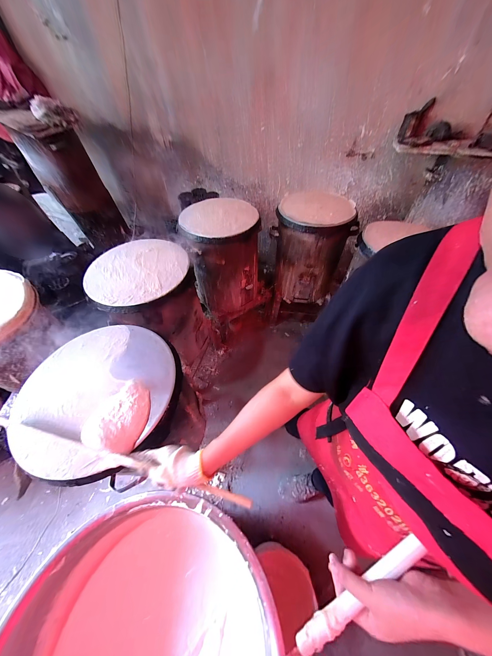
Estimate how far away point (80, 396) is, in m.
0.51
